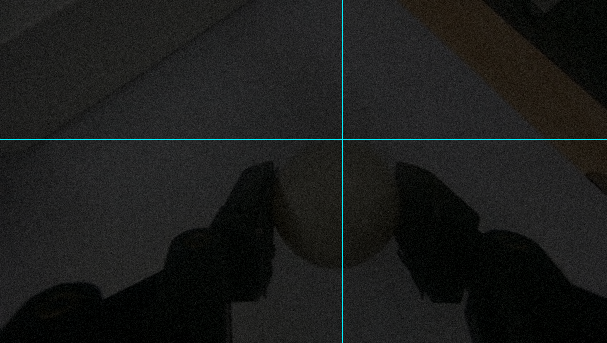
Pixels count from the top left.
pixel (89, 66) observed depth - 224 mm
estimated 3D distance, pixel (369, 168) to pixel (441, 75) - 253 mm
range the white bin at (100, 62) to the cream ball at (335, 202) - 231 mm
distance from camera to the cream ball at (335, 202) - 88 mm
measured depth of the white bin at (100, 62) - 229 mm
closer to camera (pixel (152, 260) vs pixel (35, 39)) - pixel (35, 39)
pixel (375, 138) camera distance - 280 mm
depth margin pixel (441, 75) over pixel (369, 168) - 206 mm
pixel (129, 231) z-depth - 245 mm
